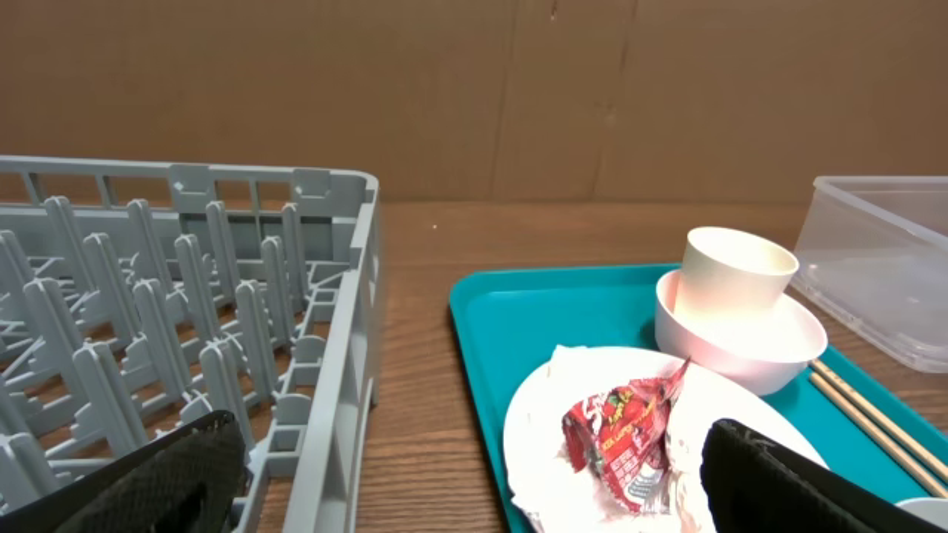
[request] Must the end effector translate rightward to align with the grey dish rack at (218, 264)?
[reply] No
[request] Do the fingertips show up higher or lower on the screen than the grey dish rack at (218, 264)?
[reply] Lower
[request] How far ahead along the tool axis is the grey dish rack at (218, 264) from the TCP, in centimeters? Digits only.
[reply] 26.1
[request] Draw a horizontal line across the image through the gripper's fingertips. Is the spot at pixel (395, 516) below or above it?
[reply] Below
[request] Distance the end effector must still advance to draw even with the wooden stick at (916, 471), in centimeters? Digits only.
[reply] 14.1
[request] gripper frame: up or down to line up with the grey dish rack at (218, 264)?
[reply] down
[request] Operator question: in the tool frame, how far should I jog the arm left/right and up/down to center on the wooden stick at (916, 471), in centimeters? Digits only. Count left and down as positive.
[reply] (-27.5, 17.3)
